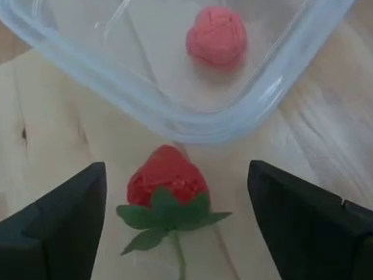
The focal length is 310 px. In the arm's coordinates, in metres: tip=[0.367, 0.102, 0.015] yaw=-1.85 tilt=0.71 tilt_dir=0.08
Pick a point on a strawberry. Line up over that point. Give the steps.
Strawberry: at (166, 178)
Where the gripper would land: (182, 174)
Offset right in the image ~ -0.006 m
Offset up in the image ~ -0.002 m
Image right, in the arm's axes = (cos(yaw), sin(yaw)) = (cos(-1.85), sin(-1.85)) = (-0.276, -0.961)
Image up, in the arm's axes = (-sin(yaw), cos(yaw)) = (0.961, -0.276)
Move = offset right * image right + offset up * image up = -0.006 * (-0.276, -0.961) + (-0.002) * (0.961, -0.276) = (0.000, 0.006) m
New position = tip + move = (0.367, 0.102) + (0.000, 0.006) = (0.367, 0.108) m
Length of the move = sqrt(0.000**2 + 0.006**2) = 0.006 m
Lined up before moving (within 0.02 m)? 0.006 < 0.02, so yes
